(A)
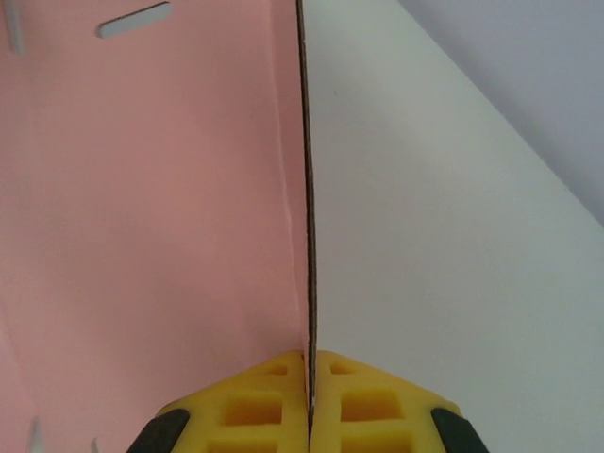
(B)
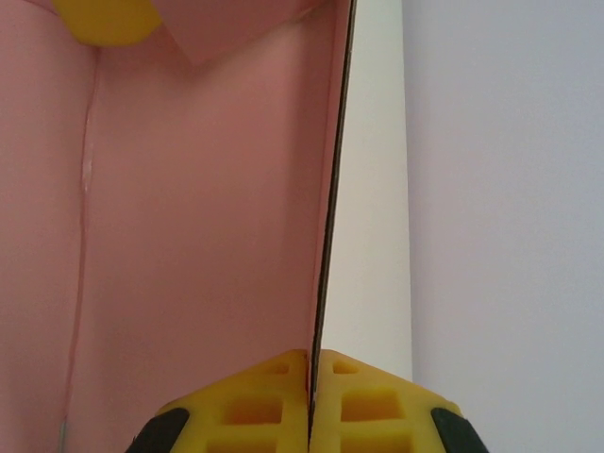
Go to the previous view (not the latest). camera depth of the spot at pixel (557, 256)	404 mm
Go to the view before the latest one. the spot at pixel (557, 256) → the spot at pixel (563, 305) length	54 mm
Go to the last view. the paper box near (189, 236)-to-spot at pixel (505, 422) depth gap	298 mm
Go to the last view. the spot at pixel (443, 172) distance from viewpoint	437 mm
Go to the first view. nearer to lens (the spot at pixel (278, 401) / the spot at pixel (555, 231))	The spot at pixel (278, 401)
